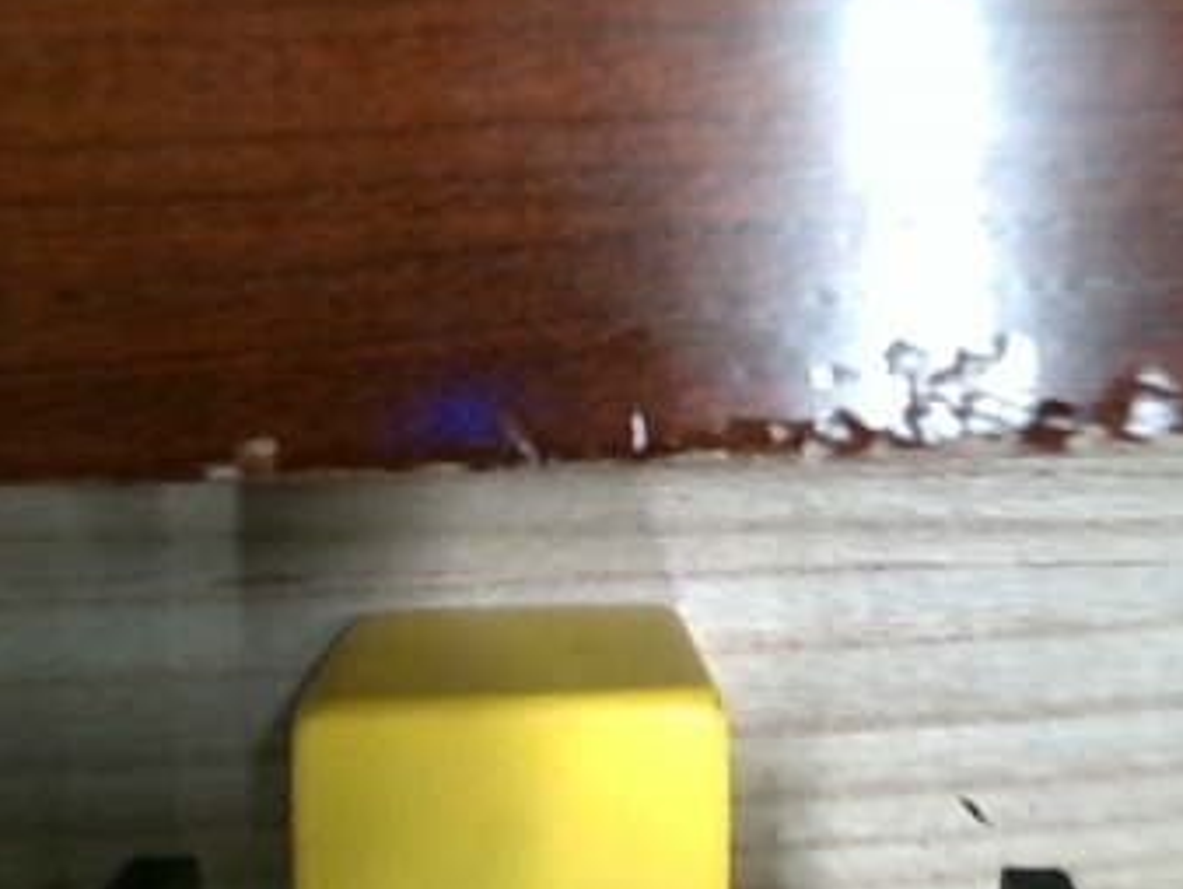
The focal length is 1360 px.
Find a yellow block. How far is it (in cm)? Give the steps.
Pixel: (509, 771)
Edge pixels: (295, 864), (726, 864)
Size in the image = 726 - 295 = 431 px
Physical size ~ 5.1 cm
Distance = focal length * physical size / size in the image = 1360 * 5.1 / 431 = 16.1 cm
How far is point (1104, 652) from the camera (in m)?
0.215
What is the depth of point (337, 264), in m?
0.111
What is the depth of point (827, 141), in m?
0.116
